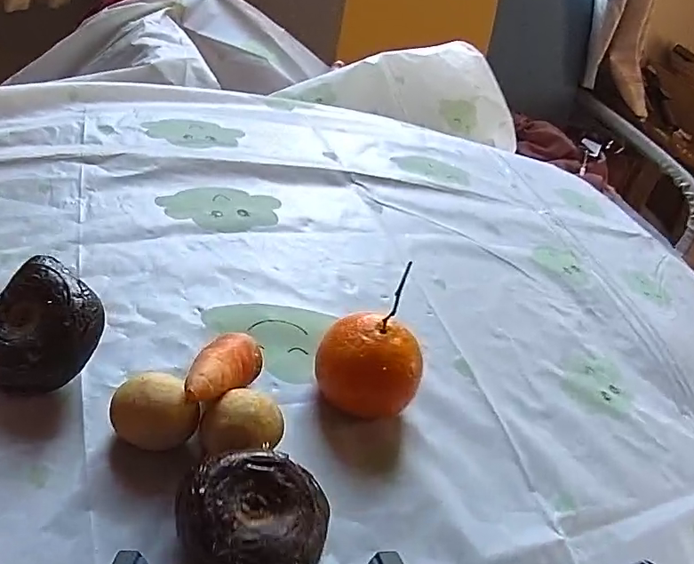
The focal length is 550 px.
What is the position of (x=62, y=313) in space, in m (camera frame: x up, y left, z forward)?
(-0.007, 0.091, 0.161)

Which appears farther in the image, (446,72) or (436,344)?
(446,72)

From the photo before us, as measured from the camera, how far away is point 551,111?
136.5cm

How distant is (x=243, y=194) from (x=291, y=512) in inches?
8.14

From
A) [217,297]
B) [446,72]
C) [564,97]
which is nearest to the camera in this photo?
[217,297]

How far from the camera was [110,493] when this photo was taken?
0.146m

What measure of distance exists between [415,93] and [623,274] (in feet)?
1.081

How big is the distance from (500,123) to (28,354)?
0.646 metres

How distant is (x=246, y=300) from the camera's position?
0.777 ft

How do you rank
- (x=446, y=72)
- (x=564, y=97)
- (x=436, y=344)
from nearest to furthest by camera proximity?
1. (x=436, y=344)
2. (x=446, y=72)
3. (x=564, y=97)

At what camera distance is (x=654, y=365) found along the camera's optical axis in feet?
1.072

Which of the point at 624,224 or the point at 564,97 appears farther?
the point at 564,97

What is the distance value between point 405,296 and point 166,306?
119mm

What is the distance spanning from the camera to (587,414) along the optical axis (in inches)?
10.13

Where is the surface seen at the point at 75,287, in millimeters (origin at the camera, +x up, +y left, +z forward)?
(1, 90, 168)

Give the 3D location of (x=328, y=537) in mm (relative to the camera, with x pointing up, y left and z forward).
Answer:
(-80, 4, 159)

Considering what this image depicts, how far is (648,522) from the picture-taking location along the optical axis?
0.213 m

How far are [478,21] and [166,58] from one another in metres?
0.868

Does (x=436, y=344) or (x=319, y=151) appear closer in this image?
(x=436, y=344)

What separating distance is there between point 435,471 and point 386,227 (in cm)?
16.7

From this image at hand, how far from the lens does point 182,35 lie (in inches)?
23.03

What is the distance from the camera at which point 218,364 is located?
17.3cm

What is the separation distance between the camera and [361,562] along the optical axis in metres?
0.155
